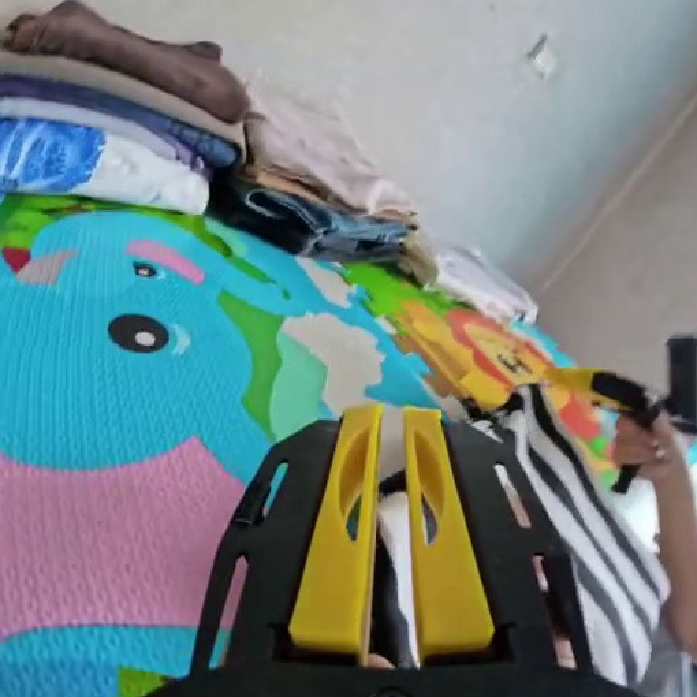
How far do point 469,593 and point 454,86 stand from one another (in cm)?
120.9

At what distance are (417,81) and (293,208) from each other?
25.67 inches

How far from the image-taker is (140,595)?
0.478 ft

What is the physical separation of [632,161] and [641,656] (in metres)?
2.190

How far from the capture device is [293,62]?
744 mm

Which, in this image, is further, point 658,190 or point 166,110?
point 658,190

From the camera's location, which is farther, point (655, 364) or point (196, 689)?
point (655, 364)

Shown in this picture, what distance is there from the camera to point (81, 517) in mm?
161

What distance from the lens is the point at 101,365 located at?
0.815 feet

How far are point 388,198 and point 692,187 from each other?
76.21 inches

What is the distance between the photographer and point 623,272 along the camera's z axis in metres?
1.691

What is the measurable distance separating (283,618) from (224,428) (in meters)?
0.215

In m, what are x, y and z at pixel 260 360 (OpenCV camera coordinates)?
(-0.080, 0.009, 0.345)

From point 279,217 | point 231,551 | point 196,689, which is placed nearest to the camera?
point 196,689

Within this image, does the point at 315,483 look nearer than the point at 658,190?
Yes

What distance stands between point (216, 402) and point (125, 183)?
0.346 m

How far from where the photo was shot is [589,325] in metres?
1.814

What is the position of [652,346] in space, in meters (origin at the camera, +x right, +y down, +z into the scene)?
(1.519, -0.058, 1.558)

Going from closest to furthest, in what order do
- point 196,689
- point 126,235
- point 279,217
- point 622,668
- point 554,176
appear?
point 196,689 < point 622,668 < point 126,235 < point 279,217 < point 554,176

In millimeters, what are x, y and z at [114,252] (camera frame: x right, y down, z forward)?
(-247, -106, 367)

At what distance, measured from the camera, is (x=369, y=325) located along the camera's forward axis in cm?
52.4

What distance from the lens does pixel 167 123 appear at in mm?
445

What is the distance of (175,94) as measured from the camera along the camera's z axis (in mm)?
442
